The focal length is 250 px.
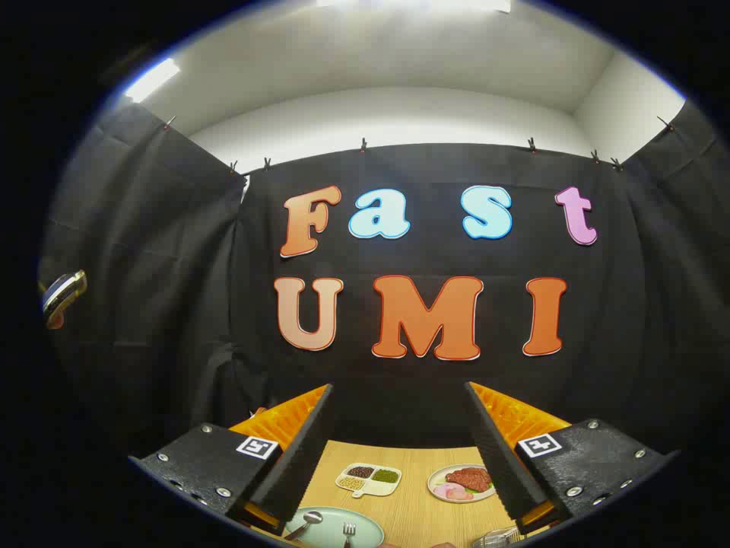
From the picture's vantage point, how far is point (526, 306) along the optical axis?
0.690m

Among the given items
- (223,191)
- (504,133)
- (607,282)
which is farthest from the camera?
(223,191)

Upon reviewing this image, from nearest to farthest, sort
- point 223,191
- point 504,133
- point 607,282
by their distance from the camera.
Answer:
point 607,282 → point 504,133 → point 223,191

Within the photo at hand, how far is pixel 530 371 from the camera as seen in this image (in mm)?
650

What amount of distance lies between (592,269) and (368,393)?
3.227 ft

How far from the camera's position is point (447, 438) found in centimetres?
68.6

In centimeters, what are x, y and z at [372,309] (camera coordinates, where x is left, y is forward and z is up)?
(-2.3, 84.6, -13.8)

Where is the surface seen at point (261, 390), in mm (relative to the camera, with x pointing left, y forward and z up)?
(489, 946, -584)

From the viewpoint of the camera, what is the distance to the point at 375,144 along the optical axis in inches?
39.56

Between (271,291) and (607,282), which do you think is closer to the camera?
(607,282)

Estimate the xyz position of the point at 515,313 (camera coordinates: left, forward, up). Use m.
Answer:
(-0.487, 0.699, -0.149)

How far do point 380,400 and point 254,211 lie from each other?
1072mm

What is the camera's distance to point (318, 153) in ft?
3.570

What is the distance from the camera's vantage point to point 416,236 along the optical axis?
843 millimetres

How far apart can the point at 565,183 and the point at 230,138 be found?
80.40 inches

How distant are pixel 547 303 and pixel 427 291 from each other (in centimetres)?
42.4

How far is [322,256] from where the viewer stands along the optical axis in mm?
938

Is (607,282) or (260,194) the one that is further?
(260,194)

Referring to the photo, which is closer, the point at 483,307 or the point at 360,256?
the point at 483,307

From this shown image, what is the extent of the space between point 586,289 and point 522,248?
0.310 meters

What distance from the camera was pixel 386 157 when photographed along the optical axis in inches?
37.42

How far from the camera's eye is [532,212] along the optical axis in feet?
2.376

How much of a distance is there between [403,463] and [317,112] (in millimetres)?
1910
